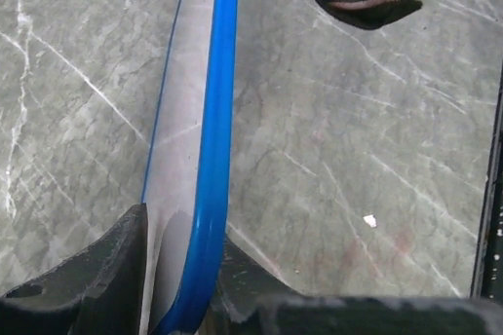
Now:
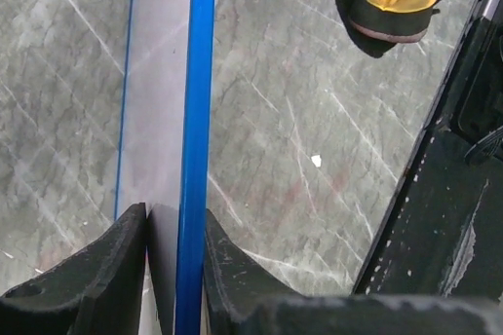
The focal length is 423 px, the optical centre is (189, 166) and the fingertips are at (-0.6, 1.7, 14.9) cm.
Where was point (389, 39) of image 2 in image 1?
[367, 5]
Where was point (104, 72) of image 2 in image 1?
[139, 154]
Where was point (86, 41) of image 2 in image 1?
[122, 131]
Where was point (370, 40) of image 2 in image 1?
[352, 13]
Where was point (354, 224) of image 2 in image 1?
[436, 288]
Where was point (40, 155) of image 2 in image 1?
[75, 230]
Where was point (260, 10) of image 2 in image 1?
[283, 93]
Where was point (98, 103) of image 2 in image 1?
[133, 181]
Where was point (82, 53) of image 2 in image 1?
[119, 140]
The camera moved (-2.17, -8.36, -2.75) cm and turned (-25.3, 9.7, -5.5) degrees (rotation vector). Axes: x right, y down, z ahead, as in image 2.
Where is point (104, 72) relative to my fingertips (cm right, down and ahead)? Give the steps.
Match in image 1: (139, 154)
Lens distortion: small
With the camera's turn undone = (139, 154) rotated by (25.3, -9.7, 5.5) degrees = (63, -63)
Disparity in y = -63 − 72 = -135 px
Pixels from centre = -63 − 166 = -229 px
Depth = (focal length × move down − pixels from centre × move ahead) ÷ disparity = (423 × (-8.36) − (-229) × (-2.75)) ÷ (-135) = (-3536.28 − 629.75) ÷ (-135) = -4166.03 ÷ (-135) = 30.9 cm
Right of the camera = (x − centre x) × depth ÷ focal length = (104 − 189) × 30.9 ÷ 423 = -6.2 cm
Down from the camera = (y − centre y) × depth ÷ focal length = (72 − 166) × 30.9 ÷ 423 = -6.9 cm
Offset = (right, down, depth) − fingertips = (-6.2, -6.9, 30.9) − (-0.6, 1.7, 14.9) = (-5.6, -8.6, 16.0) cm
Between the fingers? no
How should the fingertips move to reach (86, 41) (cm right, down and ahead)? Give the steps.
Match in image 1: (122, 131)
Lens distortion: small
With the camera's turn undone = (122, 131) rotated by (25.3, -9.7, 5.5) degrees = (42, -98)
Disparity in y = -98 − 41 = -139 px
Pixels from centre = -98 − 166 = -264 px
Depth = (focal length × move down − pixels from centre × move ahead) ÷ disparity = (423 × (-8.36) − (-264) × (-2.75)) ÷ (-139) = (-3536.28 − 726) ÷ (-139) = -4262.28 ÷ (-139) = 30.7 cm
Right of the camera = (x − centre x) × depth ÷ focal length = (86 − 189) × 30.7 ÷ 423 = -7.5 cm
Down from the camera = (y − centre y) × depth ÷ focal length = (41 − 166) × 30.7 ÷ 423 = -9.1 cm
Offset = (right, down, depth) − fingertips = (-7.5, -9.1, 30.7) − (-0.6, 1.7, 14.9) = (-6.9, -10.8, 15.8) cm
Between the fingers? no
